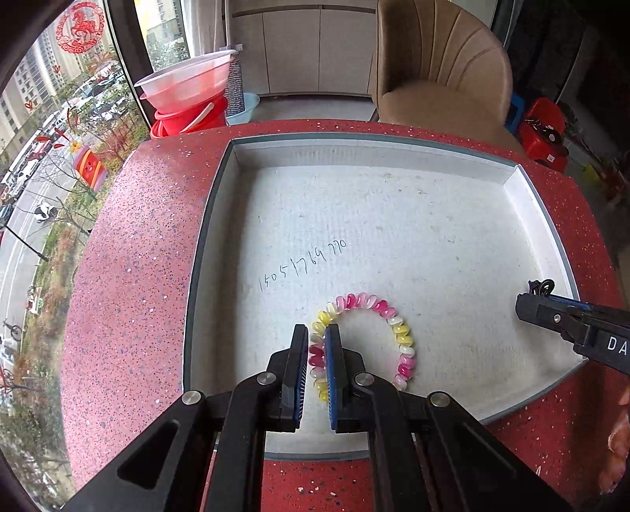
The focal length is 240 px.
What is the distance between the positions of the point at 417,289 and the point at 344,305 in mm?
51

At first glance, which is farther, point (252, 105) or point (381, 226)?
point (252, 105)

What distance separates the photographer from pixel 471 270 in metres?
0.156

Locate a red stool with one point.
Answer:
[545,132]

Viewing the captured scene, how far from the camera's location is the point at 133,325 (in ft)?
0.450

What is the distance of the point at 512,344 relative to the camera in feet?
0.431

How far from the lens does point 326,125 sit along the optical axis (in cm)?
23.6

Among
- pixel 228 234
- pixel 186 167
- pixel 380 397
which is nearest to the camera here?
pixel 380 397

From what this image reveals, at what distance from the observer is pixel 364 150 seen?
184mm

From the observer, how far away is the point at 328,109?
1167 mm

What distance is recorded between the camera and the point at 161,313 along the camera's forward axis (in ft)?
0.469

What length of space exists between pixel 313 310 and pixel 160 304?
4.31 inches

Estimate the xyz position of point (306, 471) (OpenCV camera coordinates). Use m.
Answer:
(-0.007, 0.118, 0.105)

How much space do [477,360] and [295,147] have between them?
20.9 centimetres

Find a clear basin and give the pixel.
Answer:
(185, 99)

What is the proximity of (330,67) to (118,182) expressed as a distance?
1.314 metres

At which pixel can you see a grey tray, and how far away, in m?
(205, 236), 0.130 m

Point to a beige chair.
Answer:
[441,75]

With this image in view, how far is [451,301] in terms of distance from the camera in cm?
14.6

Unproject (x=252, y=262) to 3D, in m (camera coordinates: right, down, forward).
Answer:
(-0.043, -0.005, 0.156)

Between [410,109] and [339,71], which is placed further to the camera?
[339,71]

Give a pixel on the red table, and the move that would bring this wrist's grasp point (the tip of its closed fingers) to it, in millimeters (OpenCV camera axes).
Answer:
(130, 256), offset (-157, -45, 30)
